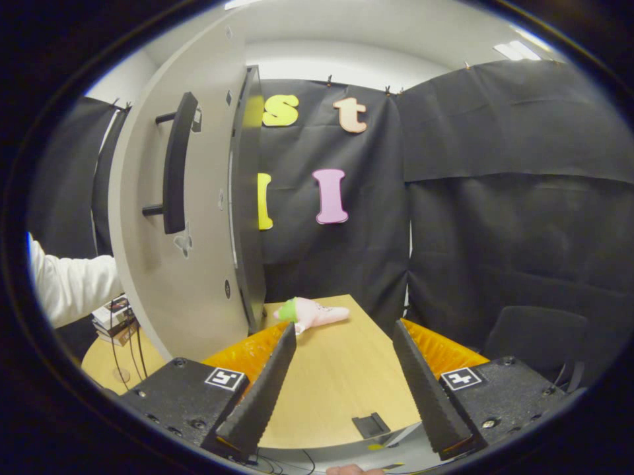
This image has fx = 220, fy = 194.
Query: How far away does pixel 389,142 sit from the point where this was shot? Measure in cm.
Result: About 59.0 cm.
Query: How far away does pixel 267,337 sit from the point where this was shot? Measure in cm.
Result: About 11.7 cm.
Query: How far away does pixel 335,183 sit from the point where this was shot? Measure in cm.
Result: About 56.1 cm.
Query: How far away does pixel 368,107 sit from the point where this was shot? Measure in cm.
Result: About 55.4 cm.
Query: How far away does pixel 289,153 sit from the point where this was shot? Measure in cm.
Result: About 53.0 cm.
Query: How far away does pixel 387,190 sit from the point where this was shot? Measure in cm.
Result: About 60.9 cm.
